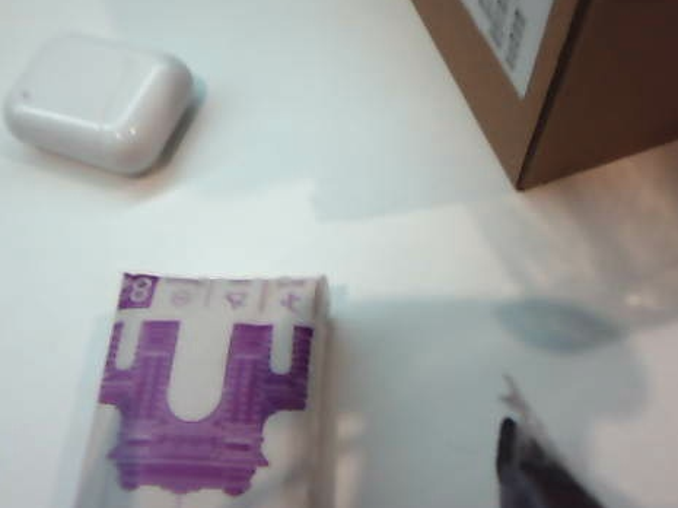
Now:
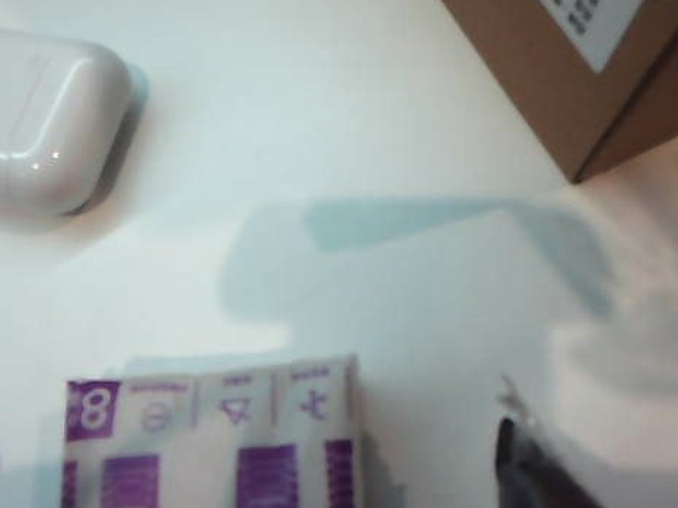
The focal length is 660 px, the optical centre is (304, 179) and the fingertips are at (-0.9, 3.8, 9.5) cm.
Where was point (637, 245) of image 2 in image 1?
[561, 241]
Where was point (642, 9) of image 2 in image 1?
[540, 52]
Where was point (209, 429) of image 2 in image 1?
[216, 309]
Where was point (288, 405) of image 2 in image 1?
[273, 300]
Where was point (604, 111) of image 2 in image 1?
[527, 128]
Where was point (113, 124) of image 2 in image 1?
[176, 115]
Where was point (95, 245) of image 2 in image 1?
[155, 199]
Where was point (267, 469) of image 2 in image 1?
[252, 337]
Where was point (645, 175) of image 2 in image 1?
[576, 190]
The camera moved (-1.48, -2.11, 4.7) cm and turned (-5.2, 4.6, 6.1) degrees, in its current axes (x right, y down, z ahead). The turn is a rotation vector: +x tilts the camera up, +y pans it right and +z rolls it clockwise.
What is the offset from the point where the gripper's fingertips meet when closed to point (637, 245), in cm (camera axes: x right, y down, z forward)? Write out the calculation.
Match in image 1: (561, 241)
Lens distortion: small
With the camera's turn undone = (561, 241) rotated by (5.2, -4.6, -6.1) degrees = (503, 156)
Shift in x = 503 − 637 = -134 px
Pixels from centre = 503 − 304 = 199 px
Depth = (focal length × move right − pixels from centre × move ahead) ÷ shift = (660 × (-1.48) − 199 × 4.7) ÷ (-134) = (-976.8 − 935.3) ÷ (-134) = -1912.1 ÷ (-134) = 14.3 cm
Right of the camera = (x − centre x) × depth ÷ focal length = (637 − 304) × 14.3 ÷ 660 = 7.2 cm
Down from the camera = (y − centre y) × depth ÷ focal length = (245 − 179) × 14.3 ÷ 660 = 1.4 cm
Offset = (right, down, depth) − fingertips = (7.2, 1.4, 14.3) − (-0.9, 3.8, 9.5) = (8.1, -2.4, 4.8) cm
Between the fingers? no
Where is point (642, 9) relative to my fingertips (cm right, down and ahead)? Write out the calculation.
Match in image 1: (540, 52)
Lens distortion: small
With the camera's turn undone = (540, 52) rotated by (5.2, -4.6, -6.1) degrees = (469, -29)
Shift in x = 469 − 642 = -173 px
Pixels from centre = 469 − 304 = 165 px
Depth = (focal length × move right − pixels from centre × move ahead) ÷ shift = (660 × (-1.48) − 165 × 4.7) ÷ (-173) = (-976.8 − 775.5) ÷ (-173) = -1752.3 ÷ (-173) = 10.1 cm
Right of the camera = (x − centre x) × depth ÷ focal length = (642 − 304) × 10.1 ÷ 660 = 5.2 cm
Down from the camera = (y − centre y) × depth ÷ focal length = (9 − 179) × 10.1 ÷ 660 = -2.6 cm
Offset = (right, down, depth) − fingertips = (5.2, -2.6, 10.1) − (-0.9, 3.8, 9.5) = (6.1, -6.4, 0.6) cm
Between the fingers? no
